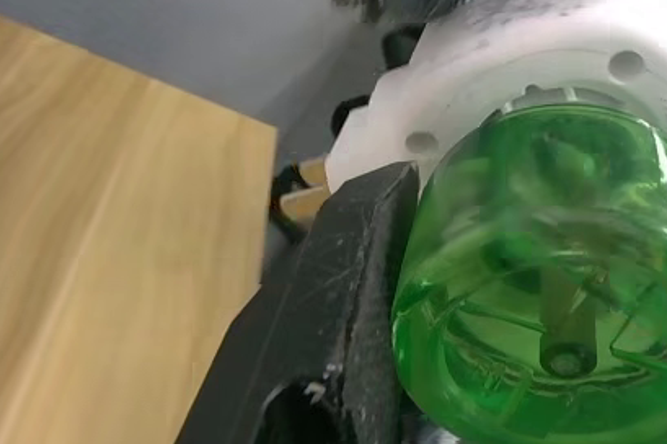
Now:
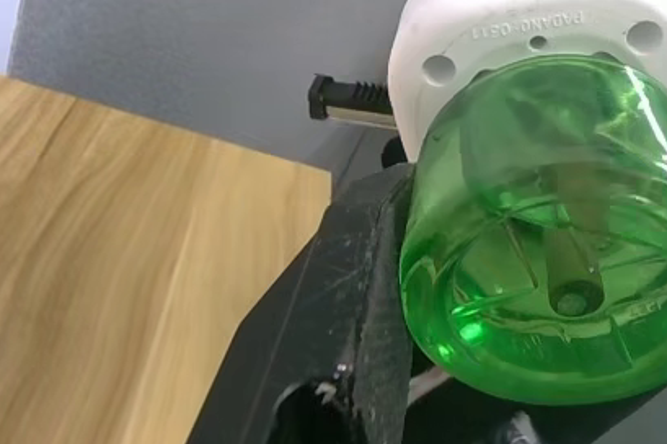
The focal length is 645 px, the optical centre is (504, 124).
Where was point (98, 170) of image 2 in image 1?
[17, 99]
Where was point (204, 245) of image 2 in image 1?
[130, 193]
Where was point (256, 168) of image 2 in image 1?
[196, 116]
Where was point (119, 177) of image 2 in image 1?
[41, 109]
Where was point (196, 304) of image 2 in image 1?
[114, 255]
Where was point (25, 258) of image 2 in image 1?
out of view
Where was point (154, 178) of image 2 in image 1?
[81, 115]
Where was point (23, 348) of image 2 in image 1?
out of view
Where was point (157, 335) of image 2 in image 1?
[66, 286]
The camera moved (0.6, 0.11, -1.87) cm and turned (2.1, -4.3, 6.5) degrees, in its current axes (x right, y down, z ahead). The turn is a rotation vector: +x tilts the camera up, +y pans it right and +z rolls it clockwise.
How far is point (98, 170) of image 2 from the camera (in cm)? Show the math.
Match in image 1: (17, 99)
Lens distortion: too large to triangulate
Depth by eye ≈ 44.6 cm
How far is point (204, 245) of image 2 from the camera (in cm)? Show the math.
Match in image 1: (130, 193)
Lens distortion: small
With the camera's turn undone = (130, 193) rotated by (-2.1, 4.3, -6.5) degrees = (201, 252)
Disparity in y = 252 − 245 = 7 px, too small to triangulate
Depth by eye ≈ 44.0 cm
